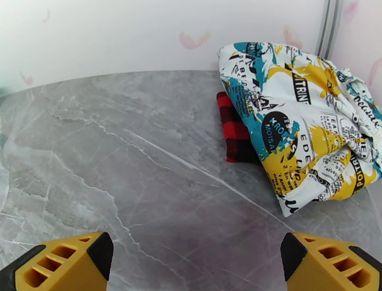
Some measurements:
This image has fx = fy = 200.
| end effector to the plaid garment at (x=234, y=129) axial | 15.9 cm |
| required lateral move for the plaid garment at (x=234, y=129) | Right |
